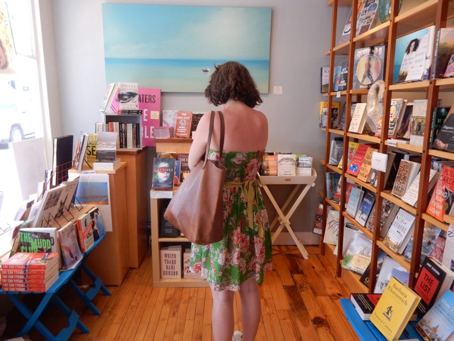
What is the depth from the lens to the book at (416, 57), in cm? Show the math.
Edges: (434, 26), (394, 83)
Real size across the view ≈ 39.3 cm
Apparent size = √((434 - 394)² + (83 - 26)²) = 70 px
Focal length ≈ 330 px
Depth = focal length × real size / apparent size = 330 × 39.3 / 70 = 185.3 cm
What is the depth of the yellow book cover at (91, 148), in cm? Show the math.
Edges: (93, 133), (91, 167)
Real size across the view ≈ 27.4 cm
Apparent size = √((93 - 91)² + (167 - 133)²) = 34 px
Depth = focal length × real size / apparent size = 330 × 27.4 / 34 = 265.9 cm
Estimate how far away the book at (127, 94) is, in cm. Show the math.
Edges: (128, 82), (128, 110)
Real size across the view ≈ 24.7 cm
Apparent size = 110 - 82 = 28 px
Depth = focal length × real size / apparent size = 330 × 24.7 / 28 = 291.1 cm
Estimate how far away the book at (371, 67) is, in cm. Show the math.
Edges: (367, 47), (367, 89)
Real size across the view ≈ 32.1 cm
Apparent size = 89 - 47 = 42 px
Depth = focal length × real size / apparent size = 330 × 32.1 / 42 = 252.2 cm
